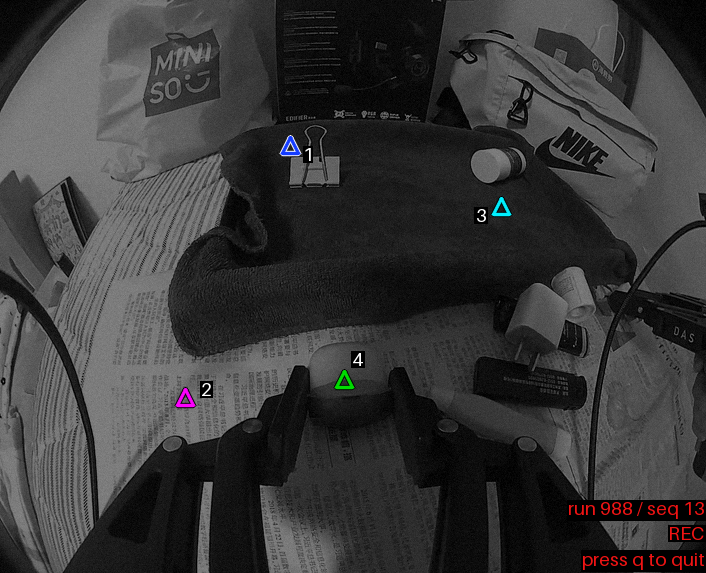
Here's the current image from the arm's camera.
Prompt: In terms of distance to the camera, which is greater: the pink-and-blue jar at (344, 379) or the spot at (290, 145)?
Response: the spot at (290, 145)

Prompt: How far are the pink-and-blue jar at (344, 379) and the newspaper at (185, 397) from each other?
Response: 0.083 meters

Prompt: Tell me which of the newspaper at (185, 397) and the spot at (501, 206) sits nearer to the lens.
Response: the newspaper at (185, 397)

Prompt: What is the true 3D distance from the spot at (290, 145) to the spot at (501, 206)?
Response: 0.211 meters

